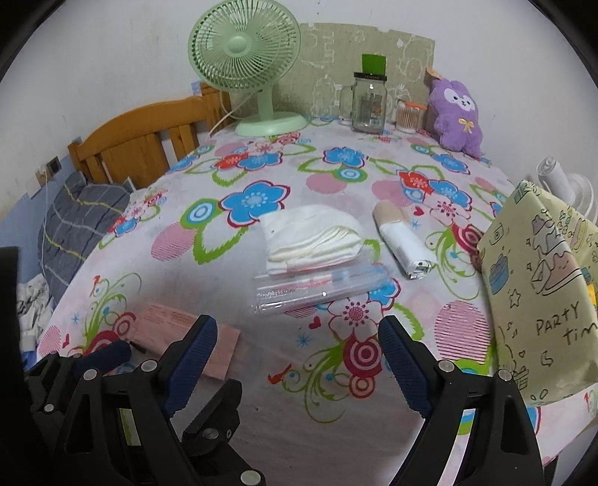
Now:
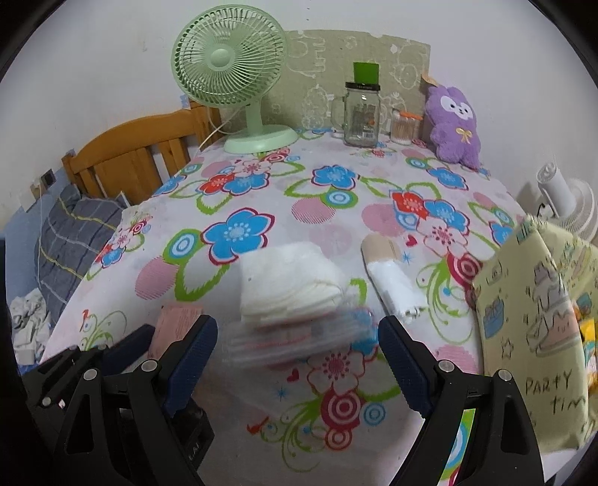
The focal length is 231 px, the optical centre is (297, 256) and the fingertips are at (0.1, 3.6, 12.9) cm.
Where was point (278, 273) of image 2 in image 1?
[300, 225]
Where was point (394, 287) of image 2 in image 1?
[405, 244]
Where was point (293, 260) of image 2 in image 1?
[314, 214]
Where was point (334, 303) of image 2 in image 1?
[354, 250]
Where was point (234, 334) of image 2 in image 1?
[259, 279]
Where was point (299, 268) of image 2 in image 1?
[321, 220]
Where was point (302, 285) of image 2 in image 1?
[326, 230]
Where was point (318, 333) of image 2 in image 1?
[339, 279]
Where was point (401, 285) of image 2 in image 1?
[412, 242]
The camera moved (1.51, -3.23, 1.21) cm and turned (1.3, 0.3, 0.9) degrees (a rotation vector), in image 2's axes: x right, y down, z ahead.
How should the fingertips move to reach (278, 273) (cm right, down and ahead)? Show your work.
Same point in image 1: (300, 225)
Lens distortion: small
Without the rotation = (300, 225) rotated by (-1.3, -0.3, -0.9) degrees = (298, 230)
Shift in y = 230 − 273 = -43 px
Pixels from centre = 230 − 256 = -26 px
Depth = (focal length × move down − pixels from centre × move ahead) / shift = (231 × (-3.23) − (-26) × 1.21) / (-43) = (-746.13 − (-31.46)) / (-43) = -714.67 / (-43) = 16.6 cm
Right of the camera = (x − centre x) × depth / focal length = (278 − 297) × 16.6 / 231 = -1.4 cm
Down from the camera = (y − centre y) × depth / focal length = (273 − 256) × 16.6 / 231 = 1.2 cm
Offset = (right, down, depth) − fingertips = (-1.4, 1.2, 16.6) − (0.1, 3.6, 12.9) = (-1.5, -2.4, 3.7) cm
If I closed now, would that point be between the fingertips? no
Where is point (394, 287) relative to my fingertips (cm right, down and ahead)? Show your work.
Same point in image 1: (405, 244)
Lens distortion: too large to triangulate
Depth ≈ 16.8 cm
Right of the camera ≈ 7.6 cm
Down from the camera ≈ 2.4 cm
Offset = (right, down, depth) − fingertips = (7.6, 2.4, 16.8) − (0.1, 3.6, 12.9) = (7.5, -1.2, 3.9) cm
If I closed now, would that point be between the fingertips? no
